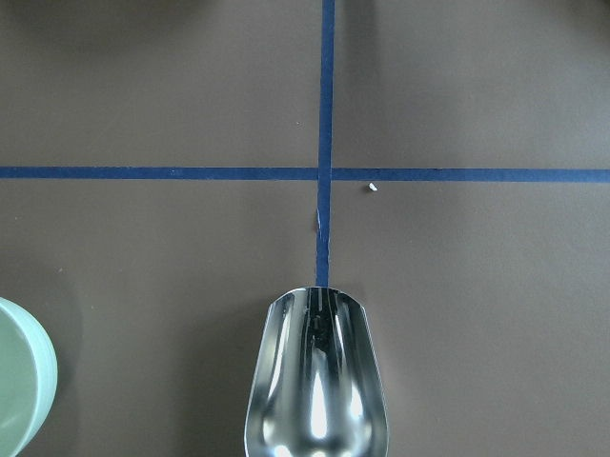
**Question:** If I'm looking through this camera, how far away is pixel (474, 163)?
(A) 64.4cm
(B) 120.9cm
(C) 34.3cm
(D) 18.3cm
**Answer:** C

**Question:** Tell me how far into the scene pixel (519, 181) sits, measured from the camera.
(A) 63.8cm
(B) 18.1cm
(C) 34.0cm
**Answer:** C

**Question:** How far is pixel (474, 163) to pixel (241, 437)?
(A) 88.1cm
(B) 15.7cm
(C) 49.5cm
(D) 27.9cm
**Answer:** D

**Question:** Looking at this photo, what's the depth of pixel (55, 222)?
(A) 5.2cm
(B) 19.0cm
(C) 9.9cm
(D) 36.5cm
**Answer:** D

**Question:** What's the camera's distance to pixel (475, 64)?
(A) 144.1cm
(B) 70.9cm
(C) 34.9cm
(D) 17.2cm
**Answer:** C

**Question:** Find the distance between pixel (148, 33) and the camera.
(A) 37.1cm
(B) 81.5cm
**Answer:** A

